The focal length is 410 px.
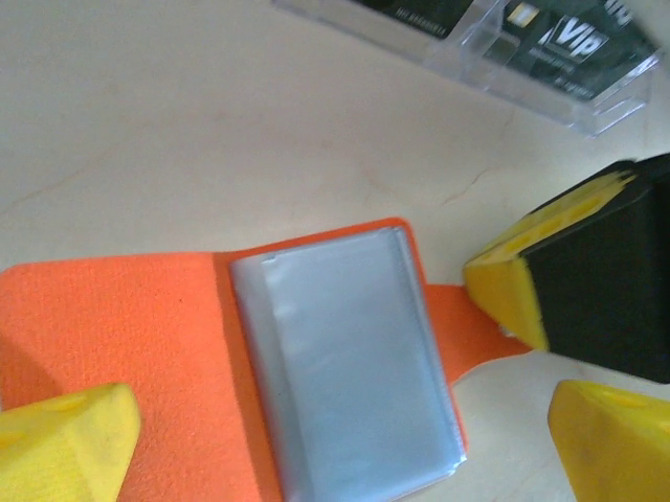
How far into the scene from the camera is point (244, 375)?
0.15m

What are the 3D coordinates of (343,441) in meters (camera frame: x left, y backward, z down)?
(-0.003, -0.145, 0.068)

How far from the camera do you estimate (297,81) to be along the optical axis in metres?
0.18

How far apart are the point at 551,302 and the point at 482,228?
7.6cm

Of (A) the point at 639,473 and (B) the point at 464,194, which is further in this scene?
(B) the point at 464,194

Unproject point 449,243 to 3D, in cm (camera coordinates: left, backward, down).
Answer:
(-5.3, -19.2, -0.3)

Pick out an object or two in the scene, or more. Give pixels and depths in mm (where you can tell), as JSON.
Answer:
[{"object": "card holder", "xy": [126, 324], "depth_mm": 138}, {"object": "clear plastic tray", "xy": [586, 107]}, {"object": "bench", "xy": [209, 126], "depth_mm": 162}]

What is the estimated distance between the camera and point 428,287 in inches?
7.19

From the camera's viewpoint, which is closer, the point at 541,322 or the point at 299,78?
the point at 541,322

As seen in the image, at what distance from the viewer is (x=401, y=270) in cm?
16.7

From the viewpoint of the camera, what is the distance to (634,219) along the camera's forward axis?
0.11 meters

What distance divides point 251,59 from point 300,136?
0.127 feet

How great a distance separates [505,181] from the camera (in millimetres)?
212

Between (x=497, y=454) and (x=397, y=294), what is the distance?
8.8cm

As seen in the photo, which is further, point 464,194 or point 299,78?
point 464,194

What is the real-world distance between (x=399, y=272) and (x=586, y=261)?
67 millimetres

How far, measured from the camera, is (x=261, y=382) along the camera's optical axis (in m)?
0.14

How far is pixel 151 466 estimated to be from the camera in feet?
0.43
